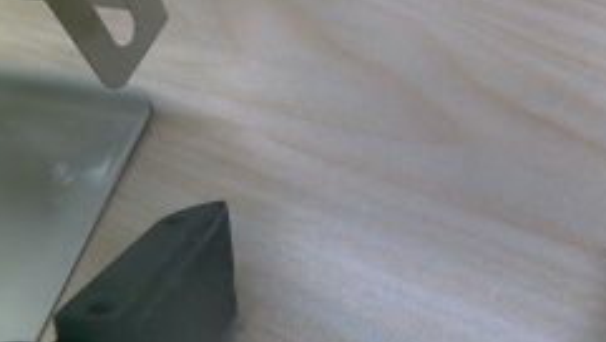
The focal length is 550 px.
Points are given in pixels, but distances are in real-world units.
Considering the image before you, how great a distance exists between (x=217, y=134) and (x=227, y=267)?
0.045 m

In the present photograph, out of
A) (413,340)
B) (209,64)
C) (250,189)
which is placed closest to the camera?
(413,340)

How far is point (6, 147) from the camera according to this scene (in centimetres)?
13.3

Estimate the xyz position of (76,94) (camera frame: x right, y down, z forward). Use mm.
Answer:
(-52, -18, 139)

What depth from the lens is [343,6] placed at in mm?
145

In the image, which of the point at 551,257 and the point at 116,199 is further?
the point at 116,199

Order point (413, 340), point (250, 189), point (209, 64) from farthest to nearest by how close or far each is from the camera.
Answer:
point (209, 64) → point (250, 189) → point (413, 340)

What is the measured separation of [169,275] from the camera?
0.070 m

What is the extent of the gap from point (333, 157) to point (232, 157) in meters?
0.022

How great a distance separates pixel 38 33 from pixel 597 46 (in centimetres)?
14.1

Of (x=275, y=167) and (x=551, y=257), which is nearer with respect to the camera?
(x=551, y=257)

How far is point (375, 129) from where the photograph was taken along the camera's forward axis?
12.3 centimetres

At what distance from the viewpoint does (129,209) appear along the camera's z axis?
121mm

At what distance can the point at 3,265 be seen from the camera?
0.382ft

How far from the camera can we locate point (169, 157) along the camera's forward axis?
0.415 feet

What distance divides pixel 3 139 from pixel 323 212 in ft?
0.245

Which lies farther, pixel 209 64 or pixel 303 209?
pixel 209 64

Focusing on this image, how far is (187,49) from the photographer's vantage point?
0.471ft

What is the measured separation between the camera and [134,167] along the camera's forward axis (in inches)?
4.97

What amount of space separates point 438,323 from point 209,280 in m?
0.043

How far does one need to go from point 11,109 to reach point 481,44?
112mm

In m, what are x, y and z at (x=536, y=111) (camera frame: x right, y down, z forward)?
(0.054, -0.014, 0.120)

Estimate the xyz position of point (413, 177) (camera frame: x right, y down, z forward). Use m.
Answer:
(0.024, 0.001, 0.115)
